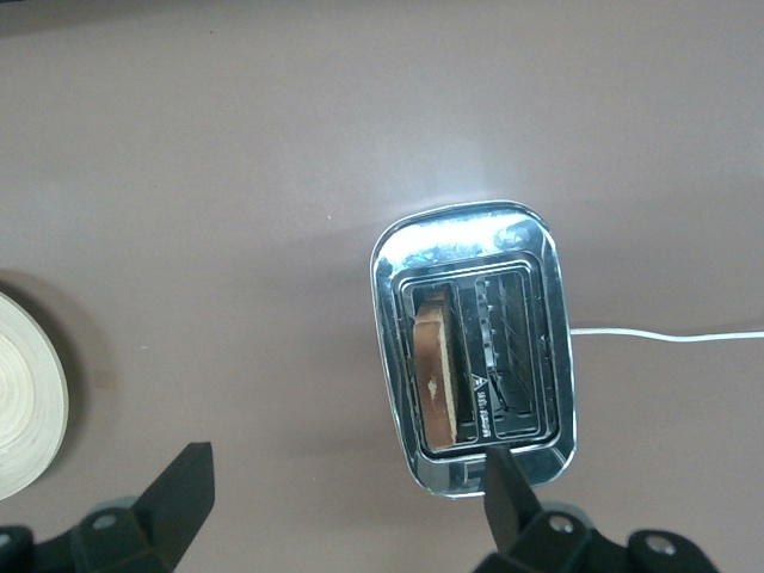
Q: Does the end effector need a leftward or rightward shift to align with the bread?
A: right
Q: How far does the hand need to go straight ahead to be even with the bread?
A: approximately 172 millimetres
